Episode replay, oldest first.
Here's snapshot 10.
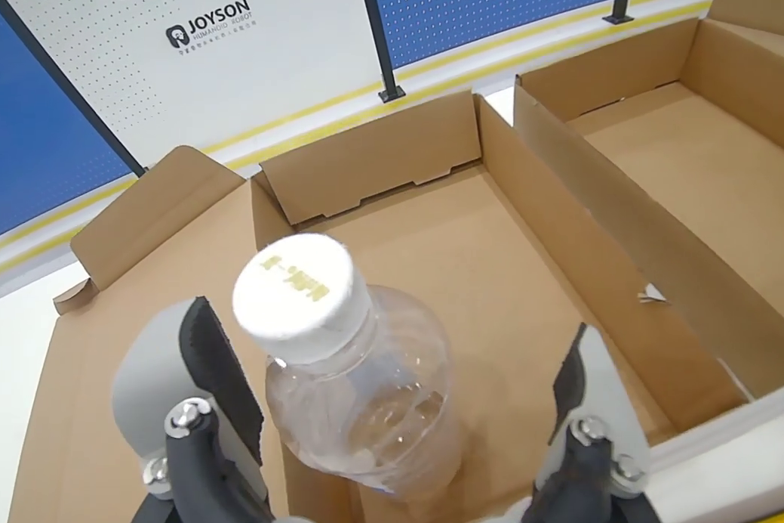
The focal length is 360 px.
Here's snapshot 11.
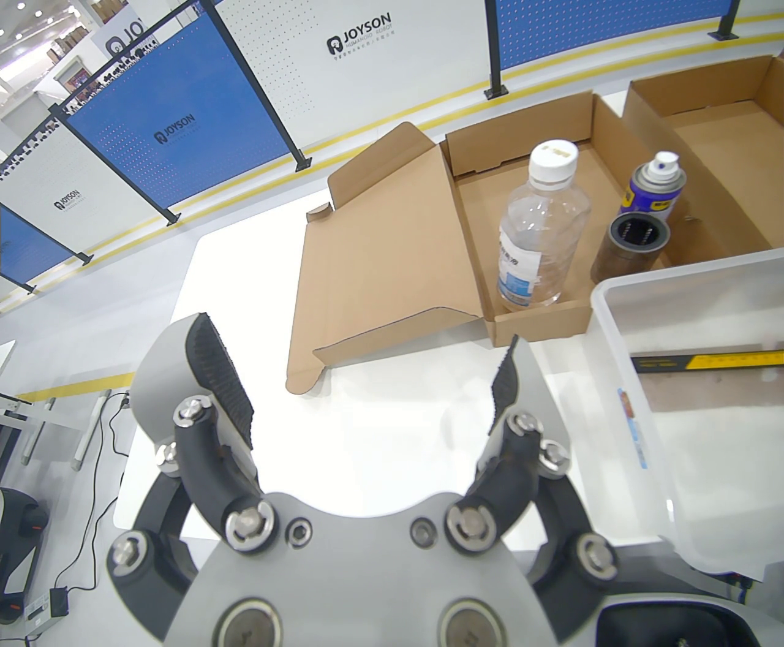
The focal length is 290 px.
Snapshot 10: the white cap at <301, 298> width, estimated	3.2cm
